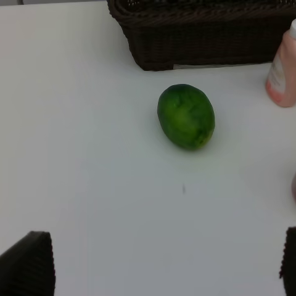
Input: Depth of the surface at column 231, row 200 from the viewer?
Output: Roughly 41.1 cm.
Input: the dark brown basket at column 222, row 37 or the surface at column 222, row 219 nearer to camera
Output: It's the surface at column 222, row 219.
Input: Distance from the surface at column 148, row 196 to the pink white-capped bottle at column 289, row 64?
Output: Estimated: 22.6 cm.
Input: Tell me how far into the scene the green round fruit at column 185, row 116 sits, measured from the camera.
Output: 42.0 cm from the camera.
